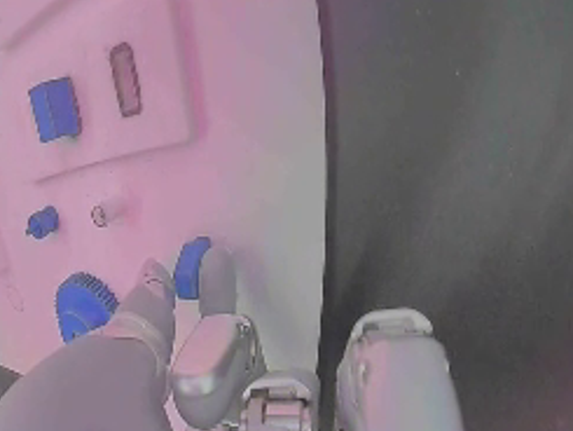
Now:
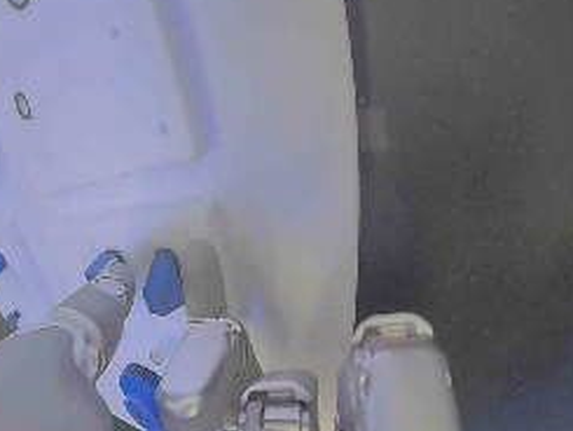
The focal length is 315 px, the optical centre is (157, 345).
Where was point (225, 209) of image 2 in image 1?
out of view
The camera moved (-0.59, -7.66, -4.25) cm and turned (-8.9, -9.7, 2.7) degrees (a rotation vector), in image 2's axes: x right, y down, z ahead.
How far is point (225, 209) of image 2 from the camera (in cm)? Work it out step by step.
Same point in image 1: out of view, so can't triangulate
Depth ≈ 11.1 cm
